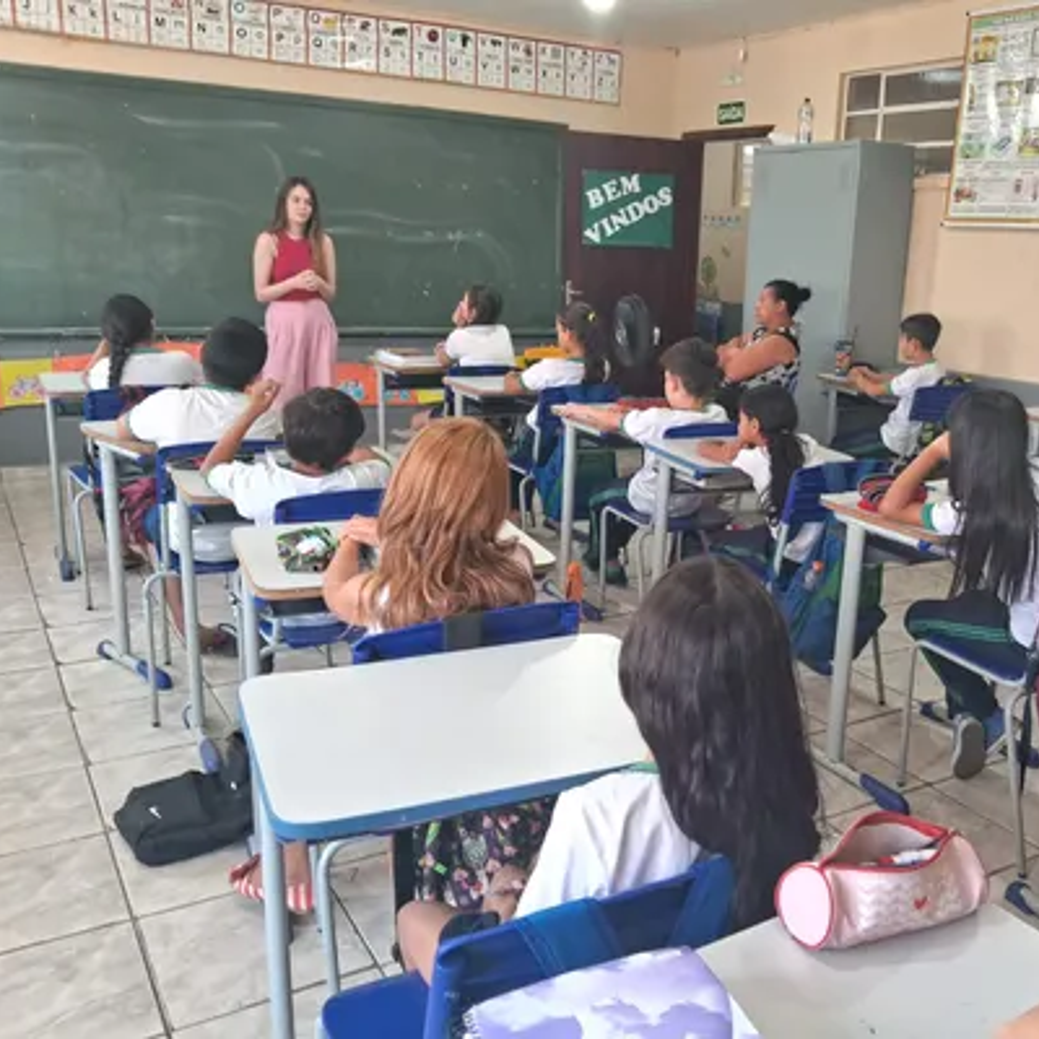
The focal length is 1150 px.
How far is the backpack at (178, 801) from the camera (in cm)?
252.3
